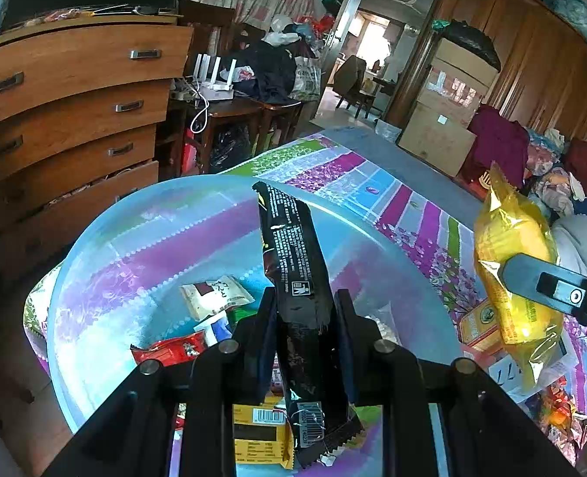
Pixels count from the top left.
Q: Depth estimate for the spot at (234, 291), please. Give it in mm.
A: 309 millimeters
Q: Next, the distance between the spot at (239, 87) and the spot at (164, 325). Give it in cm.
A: 137.3 centimeters
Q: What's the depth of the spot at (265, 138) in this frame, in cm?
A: 155.8 centimeters
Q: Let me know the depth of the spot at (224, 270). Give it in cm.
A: 34.1 centimeters
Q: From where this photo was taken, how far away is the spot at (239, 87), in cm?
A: 126.9 centimeters
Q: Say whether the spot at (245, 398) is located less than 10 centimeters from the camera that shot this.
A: Yes
